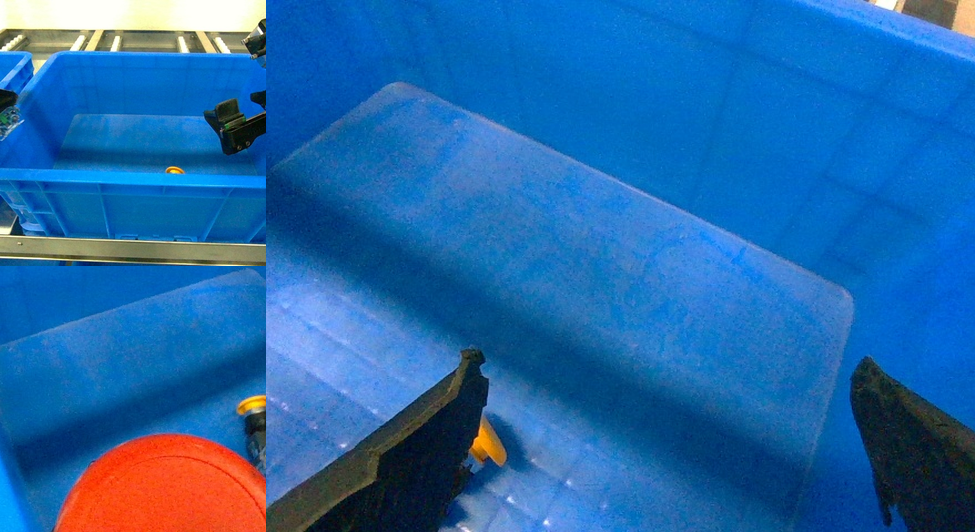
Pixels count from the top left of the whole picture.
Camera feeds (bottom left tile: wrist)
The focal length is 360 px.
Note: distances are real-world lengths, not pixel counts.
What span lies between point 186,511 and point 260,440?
30.6cm

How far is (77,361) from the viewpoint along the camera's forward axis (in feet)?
1.303

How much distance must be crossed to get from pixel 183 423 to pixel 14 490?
243 mm

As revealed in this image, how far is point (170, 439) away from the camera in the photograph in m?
0.071

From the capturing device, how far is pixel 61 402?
37.1 cm

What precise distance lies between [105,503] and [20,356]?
34.9cm

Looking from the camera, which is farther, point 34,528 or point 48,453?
point 48,453

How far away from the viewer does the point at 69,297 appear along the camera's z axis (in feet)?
1.261

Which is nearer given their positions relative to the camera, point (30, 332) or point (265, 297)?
point (30, 332)

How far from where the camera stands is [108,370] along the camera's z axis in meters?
0.398

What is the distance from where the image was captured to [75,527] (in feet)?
0.212

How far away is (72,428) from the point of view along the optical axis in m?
0.359

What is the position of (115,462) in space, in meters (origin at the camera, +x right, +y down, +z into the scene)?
(-0.003, 0.012, 0.069)

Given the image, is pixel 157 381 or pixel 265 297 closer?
pixel 157 381

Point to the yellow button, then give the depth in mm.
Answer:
[263, 430], 360 mm

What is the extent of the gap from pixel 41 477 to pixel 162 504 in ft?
0.930

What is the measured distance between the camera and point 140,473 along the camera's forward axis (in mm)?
67

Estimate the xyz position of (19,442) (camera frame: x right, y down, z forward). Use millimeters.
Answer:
(-110, 42, 343)
